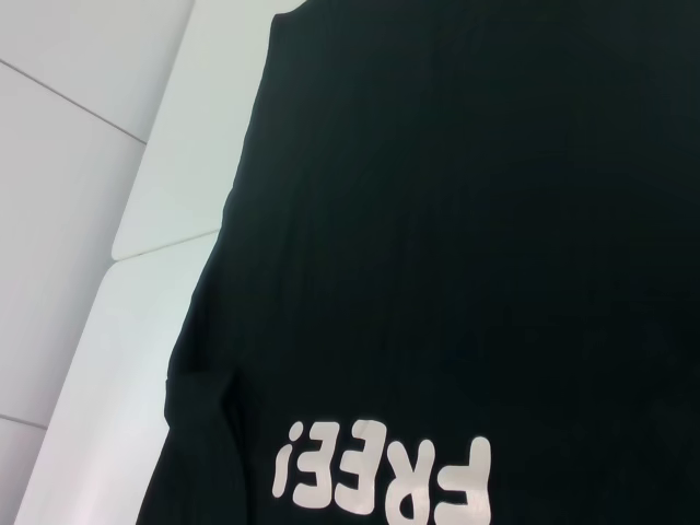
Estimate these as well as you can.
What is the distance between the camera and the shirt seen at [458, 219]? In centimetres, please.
~42.0cm.
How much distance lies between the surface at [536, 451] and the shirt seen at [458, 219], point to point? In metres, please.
~0.156m.
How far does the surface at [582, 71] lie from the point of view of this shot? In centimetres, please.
~39.7cm.
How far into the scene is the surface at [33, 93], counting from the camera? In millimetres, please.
~815mm.
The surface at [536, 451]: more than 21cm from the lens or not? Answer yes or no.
Yes.
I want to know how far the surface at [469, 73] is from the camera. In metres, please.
~0.468m.
